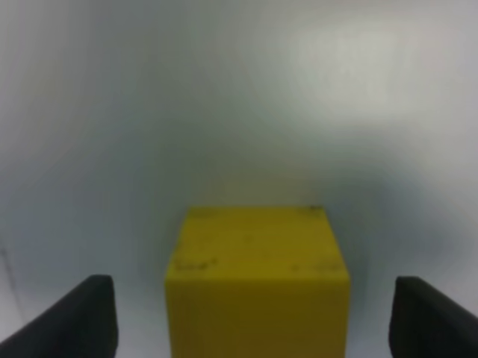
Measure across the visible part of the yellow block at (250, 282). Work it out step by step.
Physical size ≈ 4.2 cm
Endpoints: (165, 282), (349, 282)
Size in pixels = 349 - 165 = 184 px
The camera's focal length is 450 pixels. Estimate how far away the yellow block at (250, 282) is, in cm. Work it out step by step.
Distance from the camera = focal length · physical size / size in pixels = 450 · 4.2 / 184 = 10.3 cm
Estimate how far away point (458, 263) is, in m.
0.14
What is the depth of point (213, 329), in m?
0.11
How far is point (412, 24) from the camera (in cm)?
11.0
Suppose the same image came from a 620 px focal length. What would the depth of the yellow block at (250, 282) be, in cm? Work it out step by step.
Distance from the camera = focal length · physical size / size in pixels = 620 · 4.2 / 184 = 14.2 cm
